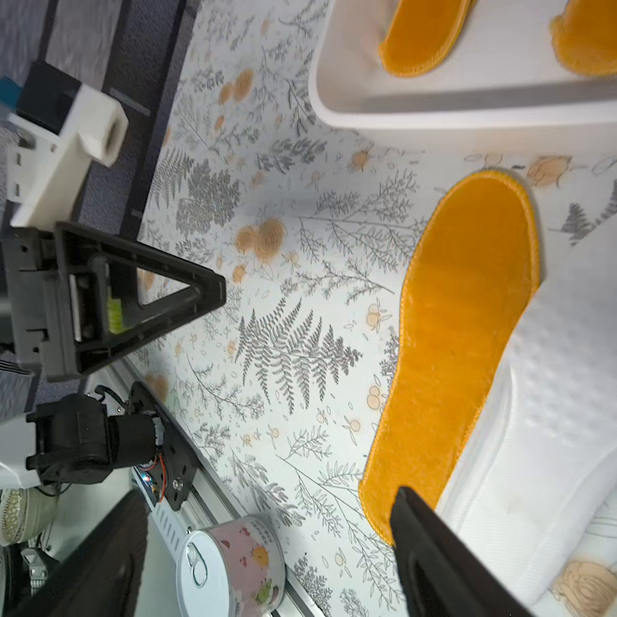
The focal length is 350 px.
Sanity check: how long is the fuzzy orange foot-shaped insole @ (472, 279) really?
1) 0.056m
2) 0.144m
3) 0.230m
4) 0.090m
3
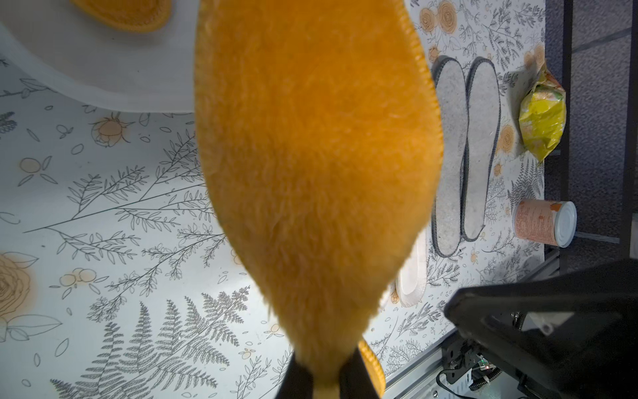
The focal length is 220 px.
Sanity check: how long is the yellow snack bag really?
1) 0.255m
2) 0.143m
2
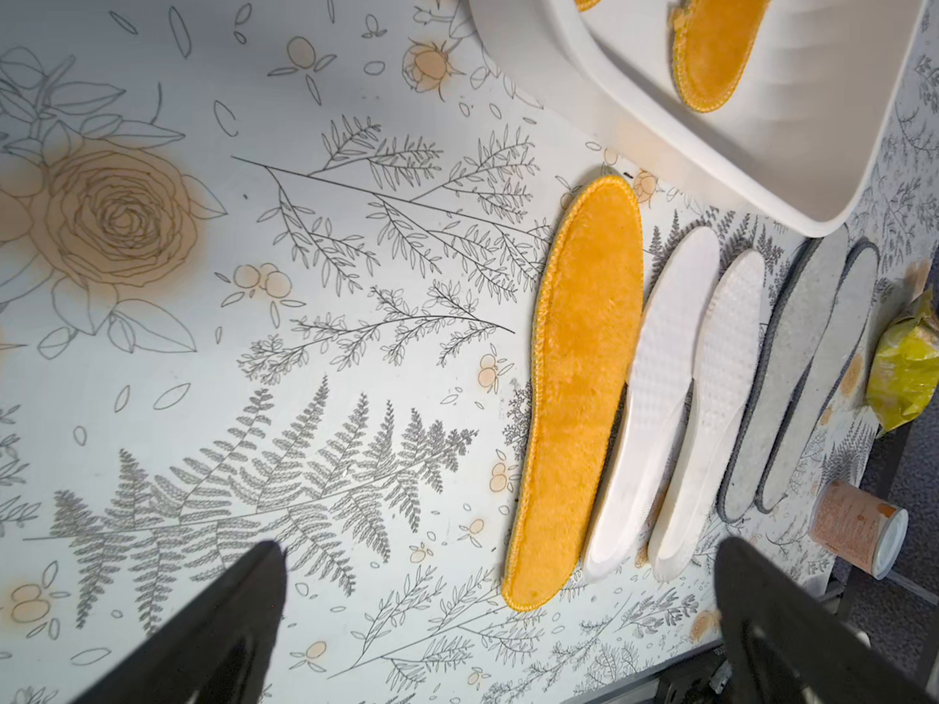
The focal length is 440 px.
Sanity check: how long is the orange insole @ (586, 328) really?
1) 0.240m
2) 0.426m
1
